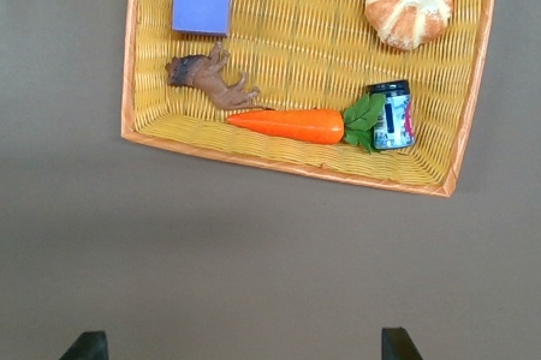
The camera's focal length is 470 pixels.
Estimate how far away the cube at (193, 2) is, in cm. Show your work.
Real size ≈ 6.1 cm
Opposite edges: (173, 1), (229, 4)
Size in the image = √((229 − 173)² + (4 − 1)²) = 56 px
Depth = focal length × real size ÷ size in the image = 470 × 6.1 ÷ 56 = 51.2 cm
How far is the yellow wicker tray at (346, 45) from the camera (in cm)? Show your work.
Real size ≈ 39.1 cm
Opposite edges: (128, 9), (481, 68)
Size in the image = √((481 − 128)² + (68 − 9)²) = 358 px
Depth = focal length × real size ÷ size in the image = 470 × 39.1 ÷ 358 = 51.3 cm
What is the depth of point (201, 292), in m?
0.623
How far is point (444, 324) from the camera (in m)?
0.623
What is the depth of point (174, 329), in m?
0.633
